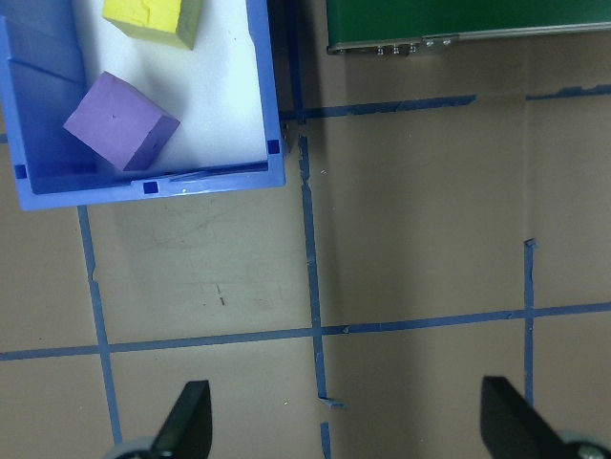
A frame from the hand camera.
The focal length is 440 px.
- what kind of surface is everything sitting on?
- It's a flat tan surface marked with a grid of blue tape lines.
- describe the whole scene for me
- A blue bin with a white bottom sits at the upper left, holding a purple block and a yellow block. A green object with a metallic edge is partly visible at the top right. The rest is a tan surface with blue tape lines, and dark gripper fingers show at the bottom corners.
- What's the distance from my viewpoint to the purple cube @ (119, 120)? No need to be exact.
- 14in
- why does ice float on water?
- Ice is less dense than liquid water because its molecules spread out into an open crystal structure when it freezes.
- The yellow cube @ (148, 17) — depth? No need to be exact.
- 14in
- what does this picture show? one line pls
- A gripper's view of a tan, blue-taped surface with a blue bin of colored blocks and part of a green object at the top.
